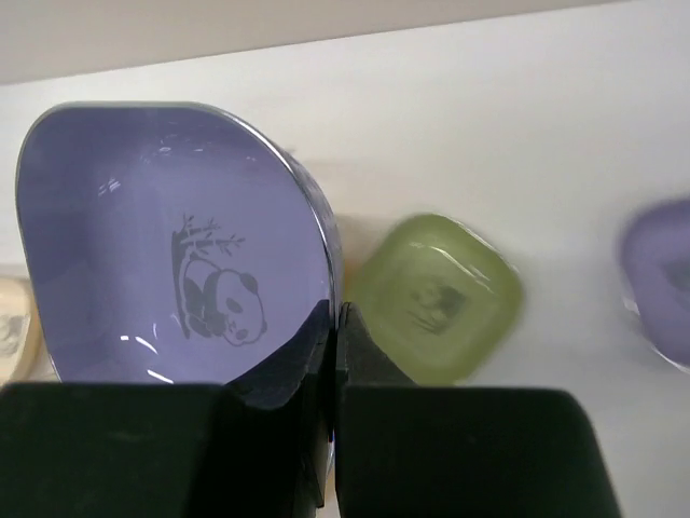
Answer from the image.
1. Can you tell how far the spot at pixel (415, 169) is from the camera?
~450 mm
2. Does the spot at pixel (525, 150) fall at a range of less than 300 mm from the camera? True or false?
False
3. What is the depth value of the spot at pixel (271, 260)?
~173 mm
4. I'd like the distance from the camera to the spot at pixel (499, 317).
~397 mm
